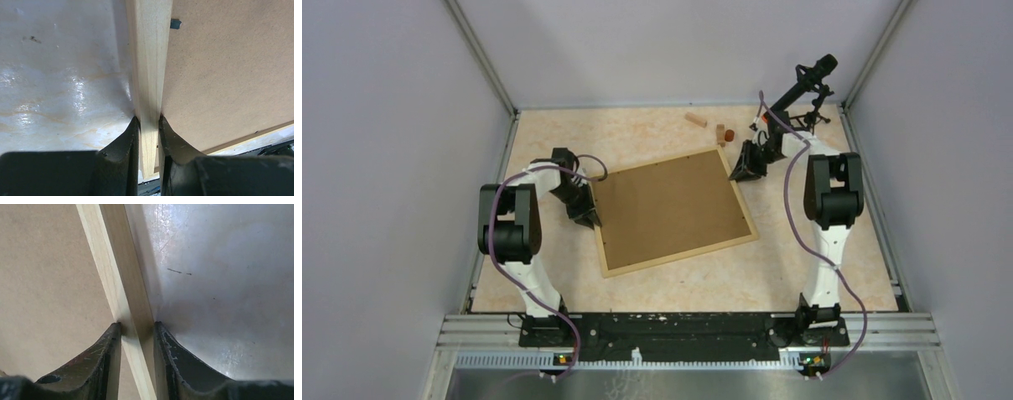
What is the forward (approach-axis) distance from the jaw tips to the rail at (100, 235)? In m, please. Reply in plain English. Answer: 0.019 m in the pointing direction.
The rail at (100, 235), left of the hand or right of it? Reply in plain English. Answer: Easy: left.
